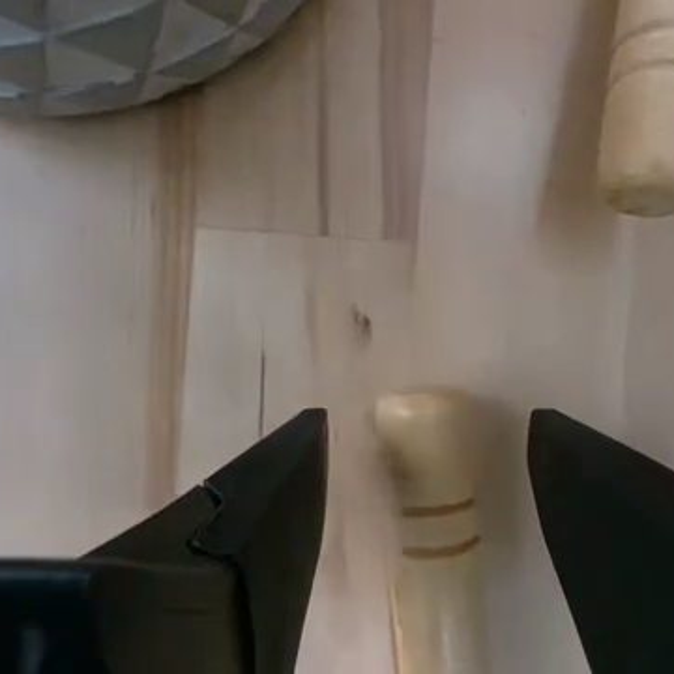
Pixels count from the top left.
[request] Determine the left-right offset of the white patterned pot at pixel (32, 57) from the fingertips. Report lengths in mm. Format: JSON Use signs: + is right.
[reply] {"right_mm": -61}
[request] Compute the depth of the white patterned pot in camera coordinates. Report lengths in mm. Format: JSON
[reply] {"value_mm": 88}
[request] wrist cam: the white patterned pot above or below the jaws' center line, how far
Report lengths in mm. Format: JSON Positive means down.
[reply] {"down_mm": -65}
